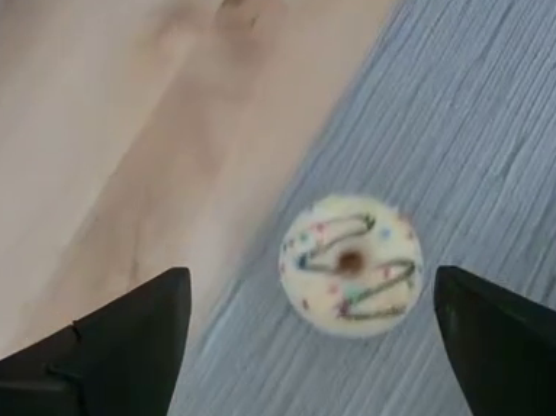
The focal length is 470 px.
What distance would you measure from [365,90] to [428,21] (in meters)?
0.042

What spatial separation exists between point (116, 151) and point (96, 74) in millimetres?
36

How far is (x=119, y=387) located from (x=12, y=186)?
149 mm

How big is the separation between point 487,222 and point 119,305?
143 mm

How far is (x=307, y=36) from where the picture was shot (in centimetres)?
19.8

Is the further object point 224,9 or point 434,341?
point 224,9

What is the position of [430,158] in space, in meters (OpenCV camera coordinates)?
(0.059, -0.019, 0.184)

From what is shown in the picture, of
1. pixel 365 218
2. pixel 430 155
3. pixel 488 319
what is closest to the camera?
pixel 488 319

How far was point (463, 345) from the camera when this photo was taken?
91 millimetres

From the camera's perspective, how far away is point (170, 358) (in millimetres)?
91

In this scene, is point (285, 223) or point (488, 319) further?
point (285, 223)

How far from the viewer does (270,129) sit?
18.9cm

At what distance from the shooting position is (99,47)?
200 mm

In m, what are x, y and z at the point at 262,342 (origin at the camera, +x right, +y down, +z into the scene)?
(-0.006, 0.049, 0.171)

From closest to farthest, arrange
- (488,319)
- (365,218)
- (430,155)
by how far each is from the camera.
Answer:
(488,319) → (365,218) → (430,155)

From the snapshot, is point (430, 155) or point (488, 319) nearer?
point (488, 319)

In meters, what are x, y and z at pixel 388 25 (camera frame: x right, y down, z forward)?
(0.046, -0.077, 0.197)

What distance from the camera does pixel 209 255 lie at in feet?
0.587

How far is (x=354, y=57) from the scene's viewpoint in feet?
0.639

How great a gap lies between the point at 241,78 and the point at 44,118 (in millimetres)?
84

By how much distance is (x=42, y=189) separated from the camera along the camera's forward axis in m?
0.187

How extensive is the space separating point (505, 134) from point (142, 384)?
166 mm

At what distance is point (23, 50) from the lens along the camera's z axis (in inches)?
7.93
